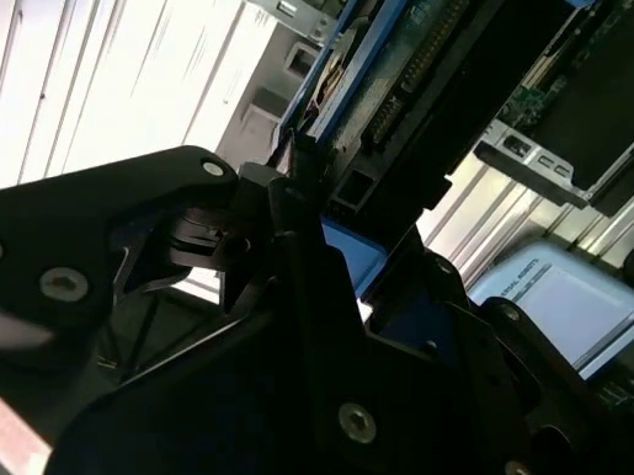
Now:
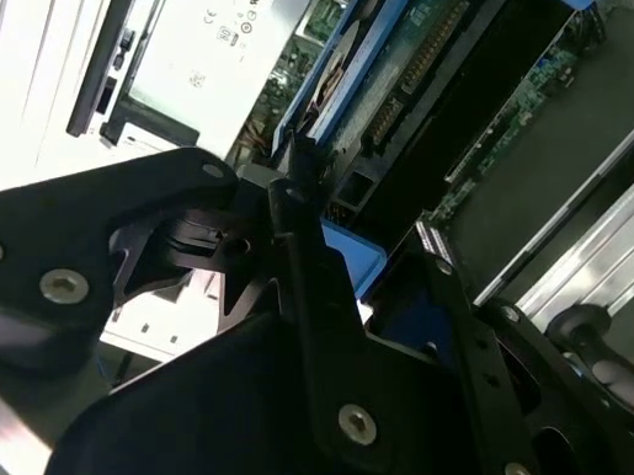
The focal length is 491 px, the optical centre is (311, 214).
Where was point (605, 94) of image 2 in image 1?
out of view
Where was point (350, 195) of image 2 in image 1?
moved
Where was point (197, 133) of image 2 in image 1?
out of view
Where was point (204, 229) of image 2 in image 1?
moved
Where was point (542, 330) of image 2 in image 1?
[618, 263]
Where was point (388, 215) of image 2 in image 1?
moved
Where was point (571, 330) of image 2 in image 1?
out of view
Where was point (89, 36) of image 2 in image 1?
out of view
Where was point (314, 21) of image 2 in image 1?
out of view
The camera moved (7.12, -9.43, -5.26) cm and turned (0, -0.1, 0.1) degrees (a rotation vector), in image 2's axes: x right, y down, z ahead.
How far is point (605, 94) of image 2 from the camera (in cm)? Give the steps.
Same point in image 1: out of view, so can't triangulate
Estimated depth ≈ 38.2 cm
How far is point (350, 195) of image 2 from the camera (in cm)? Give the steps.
Same point in image 1: it moved, so can't triangulate
Estimated depth ≈ 12.6 cm
